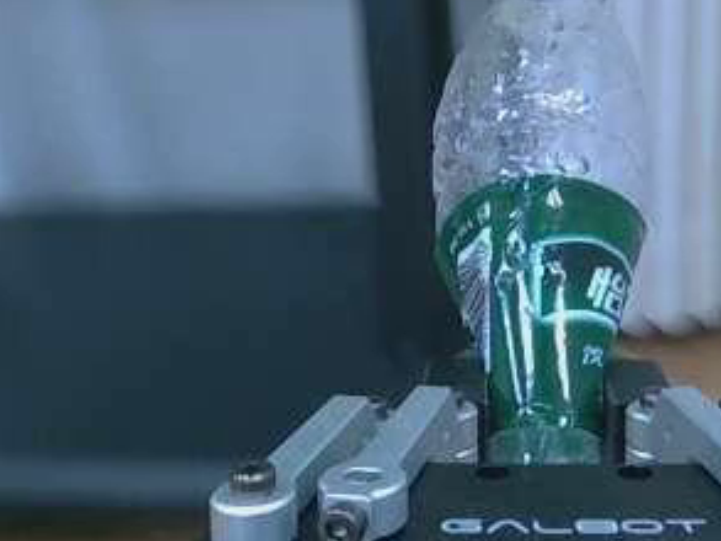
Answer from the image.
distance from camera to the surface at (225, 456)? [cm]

68.0cm or so.

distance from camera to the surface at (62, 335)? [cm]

84.9cm or so.

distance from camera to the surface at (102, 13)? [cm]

101.6cm or so.

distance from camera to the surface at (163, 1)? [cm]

99.1cm or so.

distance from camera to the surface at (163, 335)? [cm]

82.7cm or so.

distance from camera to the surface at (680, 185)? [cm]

78.4cm or so.

